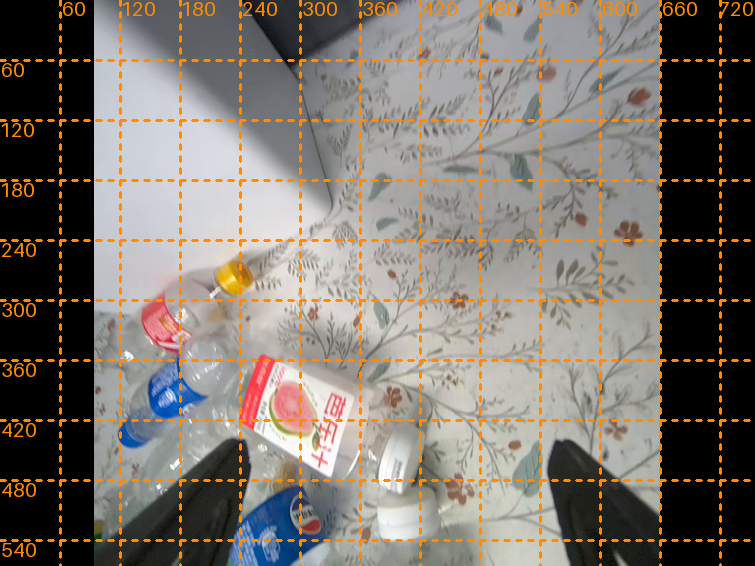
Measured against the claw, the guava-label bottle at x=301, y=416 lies left.
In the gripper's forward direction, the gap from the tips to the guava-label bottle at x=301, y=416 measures 10 cm.
